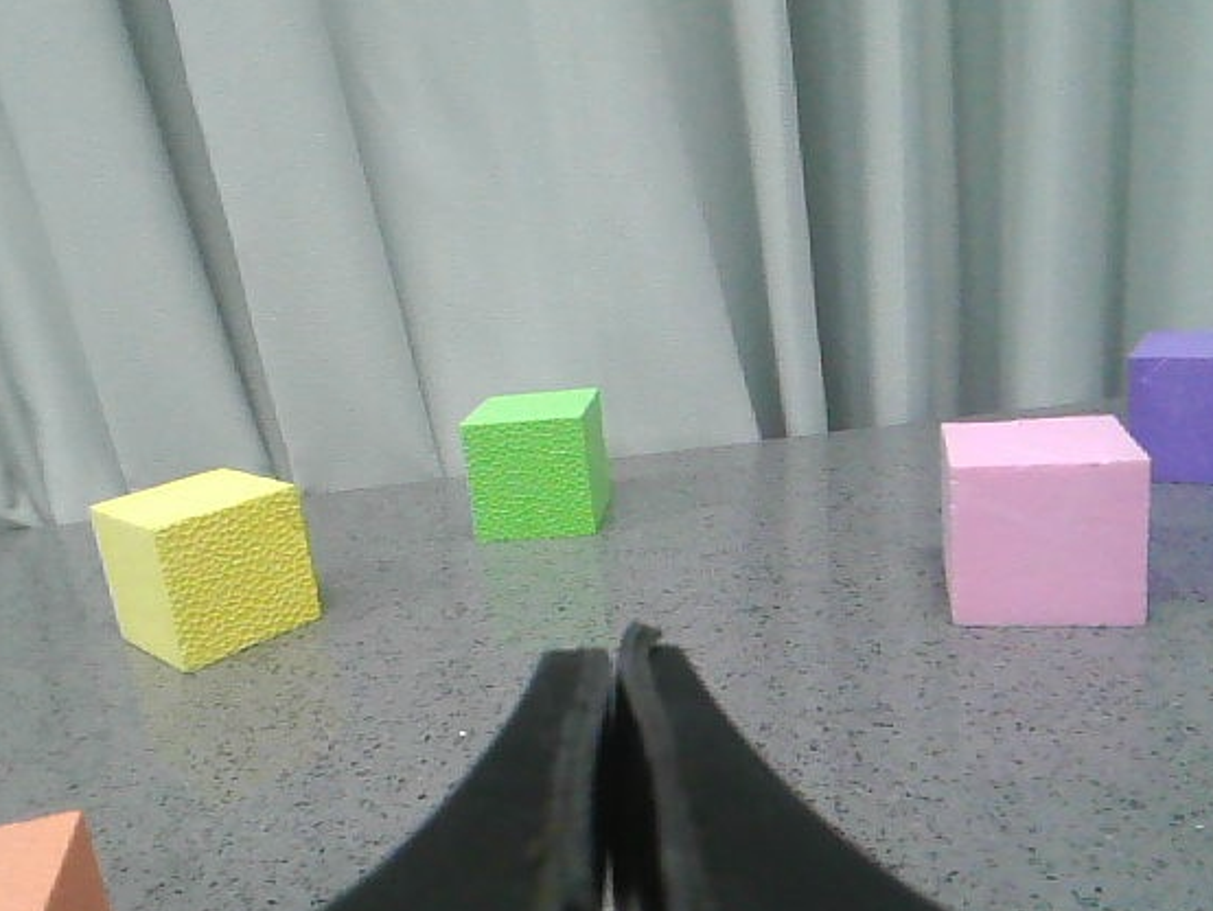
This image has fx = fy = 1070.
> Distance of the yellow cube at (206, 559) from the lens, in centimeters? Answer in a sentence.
From where the picture was taken, the yellow cube at (206, 559) is about 42 centimeters away.
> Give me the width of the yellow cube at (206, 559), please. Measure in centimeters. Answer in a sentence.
To fit around the yellow cube at (206, 559), the fingers should spread 8 centimeters.
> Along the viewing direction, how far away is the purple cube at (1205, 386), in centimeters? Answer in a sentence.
The camera sees the purple cube at (1205, 386) at a depth of 48 centimeters.
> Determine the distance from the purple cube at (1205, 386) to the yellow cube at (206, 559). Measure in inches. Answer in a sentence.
The vector from the purple cube at (1205, 386) to the yellow cube at (206, 559) has a length of 17 inches.
